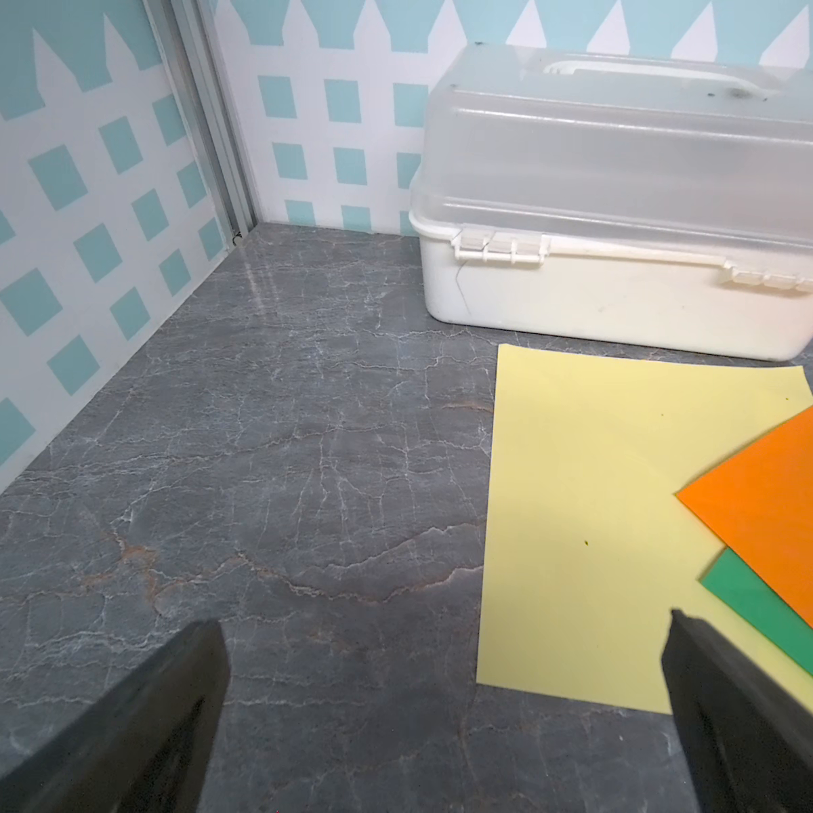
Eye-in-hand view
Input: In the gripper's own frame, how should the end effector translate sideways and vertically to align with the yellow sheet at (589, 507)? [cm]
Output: right by 7.5, down by 5.9
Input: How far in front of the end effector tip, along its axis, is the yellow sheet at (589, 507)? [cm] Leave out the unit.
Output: 11.4
